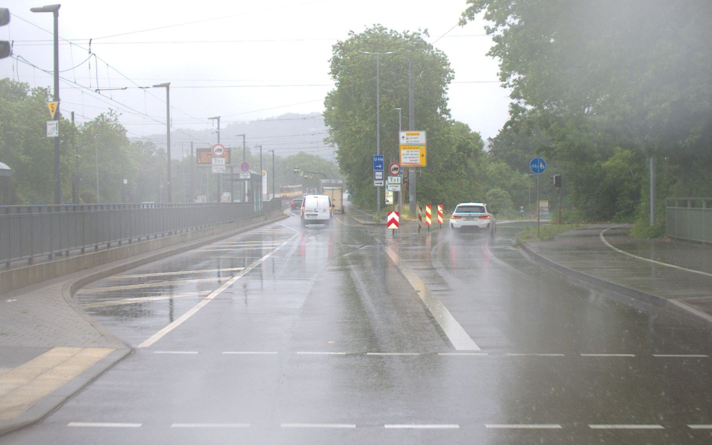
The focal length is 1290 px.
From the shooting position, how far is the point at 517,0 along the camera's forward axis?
126 ft

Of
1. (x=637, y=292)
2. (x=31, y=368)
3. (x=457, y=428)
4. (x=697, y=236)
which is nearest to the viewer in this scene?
(x=457, y=428)

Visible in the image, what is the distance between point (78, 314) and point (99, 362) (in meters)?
4.11

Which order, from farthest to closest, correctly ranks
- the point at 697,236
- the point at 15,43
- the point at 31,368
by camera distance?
the point at 697,236
the point at 31,368
the point at 15,43

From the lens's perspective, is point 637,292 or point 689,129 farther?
point 689,129

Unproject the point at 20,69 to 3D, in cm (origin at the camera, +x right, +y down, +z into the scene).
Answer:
(-277, -126, 1063)

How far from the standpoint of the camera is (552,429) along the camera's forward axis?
8.70 meters

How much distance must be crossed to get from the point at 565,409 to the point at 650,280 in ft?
42.4

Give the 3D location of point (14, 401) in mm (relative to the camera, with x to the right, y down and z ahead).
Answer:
(-2480, 1295, 9363)

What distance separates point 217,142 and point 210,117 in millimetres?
1093

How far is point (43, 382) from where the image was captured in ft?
34.1

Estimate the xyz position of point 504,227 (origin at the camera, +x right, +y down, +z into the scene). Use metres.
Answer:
(6.33, 0.21, 54.72)

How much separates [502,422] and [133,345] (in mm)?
5093

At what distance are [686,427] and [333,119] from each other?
4857 cm

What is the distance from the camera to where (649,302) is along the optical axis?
19.6 m

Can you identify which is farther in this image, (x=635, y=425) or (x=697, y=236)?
(x=697, y=236)

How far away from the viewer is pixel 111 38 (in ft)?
34.6

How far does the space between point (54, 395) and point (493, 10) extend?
3093 cm

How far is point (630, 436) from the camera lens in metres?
8.44

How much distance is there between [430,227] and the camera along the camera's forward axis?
60774 millimetres

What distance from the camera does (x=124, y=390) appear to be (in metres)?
10.2

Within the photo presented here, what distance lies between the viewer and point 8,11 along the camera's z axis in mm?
10453

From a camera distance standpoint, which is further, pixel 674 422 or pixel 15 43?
pixel 15 43
